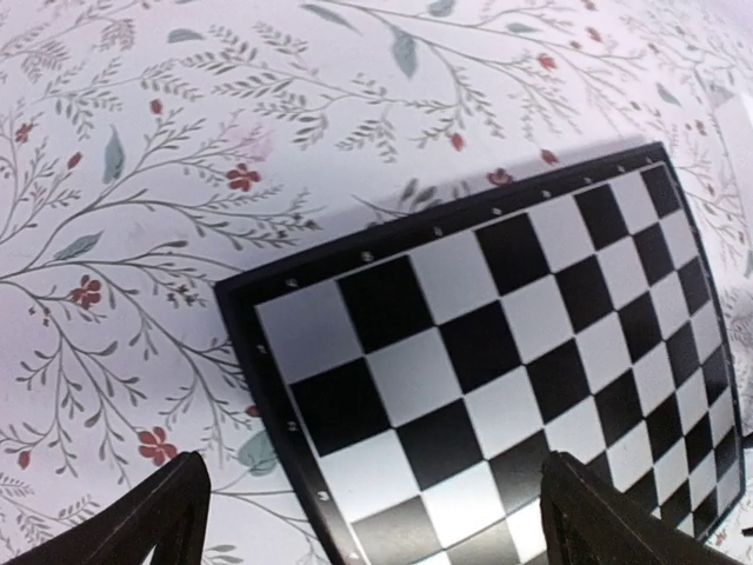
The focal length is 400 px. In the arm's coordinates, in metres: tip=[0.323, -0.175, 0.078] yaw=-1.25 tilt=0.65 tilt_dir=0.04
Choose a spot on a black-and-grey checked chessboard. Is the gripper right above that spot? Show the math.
Black-and-grey checked chessboard: at (485, 332)
Going straight down, the gripper lands at: (345, 435)
Offset right in the image ≈ 0.058 m
Offset up in the image ≈ 0.040 m
Image right, in the arm's axes = (cos(yaw), sin(yaw)) = (cos(-1.25), sin(-1.25)) = (0.315, -0.949)
Image up, in the arm's axes = (-sin(yaw), cos(yaw)) = (0.949, 0.315)
Move = offset right × image right + offset up × image up = 0.058 × (0.315, -0.949) + 0.040 × (0.949, 0.315) = (0.056, -0.042) m
New position = tip + move = (0.323, -0.175) + (0.056, -0.042) = (0.379, -0.217) m
Distance to move = √(0.056² + (-0.042)²) = 0.070 m
Lined up (within 0.02 m)? 0.070 ≥ 0.02, so no
